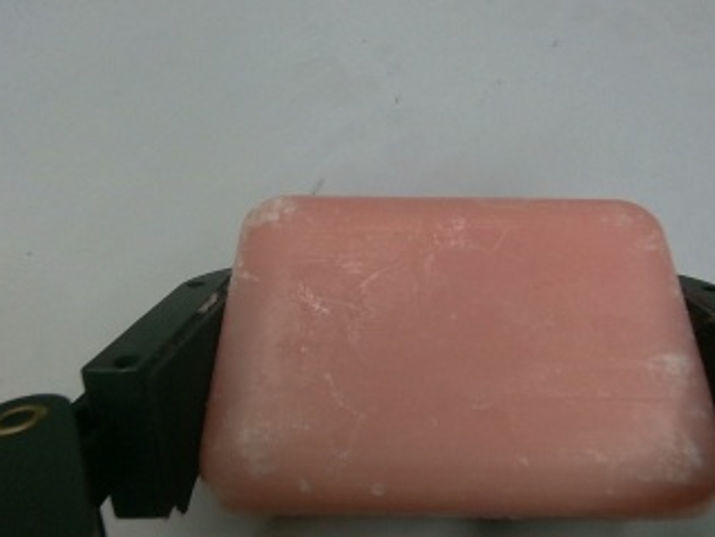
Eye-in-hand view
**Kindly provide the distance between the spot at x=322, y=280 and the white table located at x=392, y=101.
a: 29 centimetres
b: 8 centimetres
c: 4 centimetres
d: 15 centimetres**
b: 8 centimetres

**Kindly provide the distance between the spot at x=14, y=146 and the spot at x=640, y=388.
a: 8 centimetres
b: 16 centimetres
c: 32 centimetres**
b: 16 centimetres

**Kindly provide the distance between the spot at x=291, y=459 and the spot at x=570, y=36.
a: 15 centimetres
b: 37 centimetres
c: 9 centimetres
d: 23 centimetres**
a: 15 centimetres

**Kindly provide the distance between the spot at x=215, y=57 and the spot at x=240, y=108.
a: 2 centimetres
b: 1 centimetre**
a: 2 centimetres

